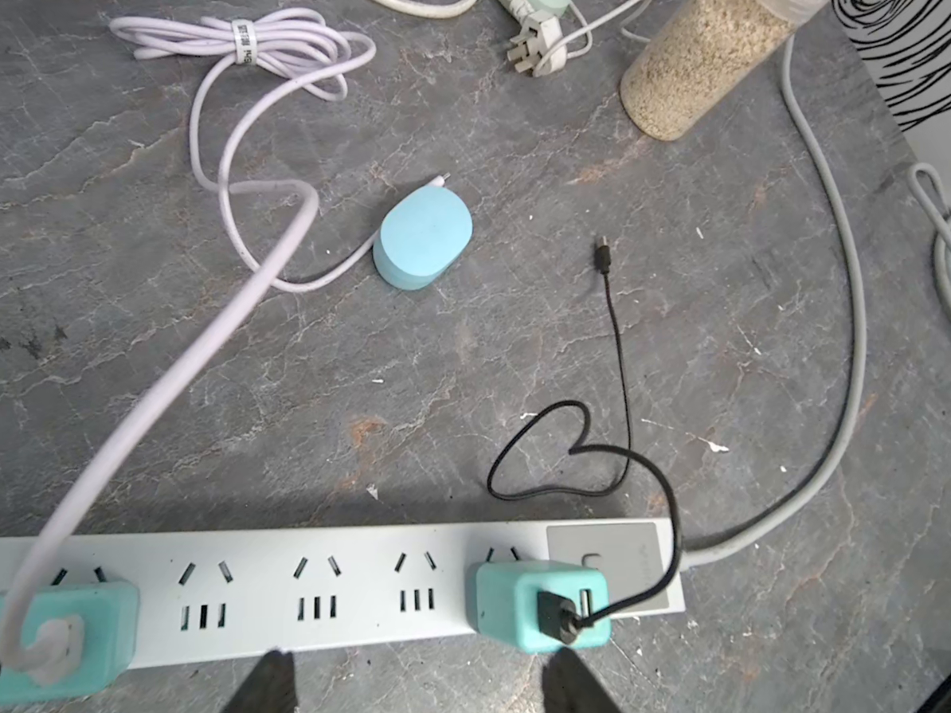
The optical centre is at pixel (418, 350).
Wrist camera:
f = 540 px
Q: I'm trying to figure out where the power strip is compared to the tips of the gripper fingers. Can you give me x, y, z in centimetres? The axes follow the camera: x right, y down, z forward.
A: (-7.0, 3.2, 11.0)
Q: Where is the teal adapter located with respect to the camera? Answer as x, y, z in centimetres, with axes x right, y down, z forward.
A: (-9.0, 7.5, 15.7)
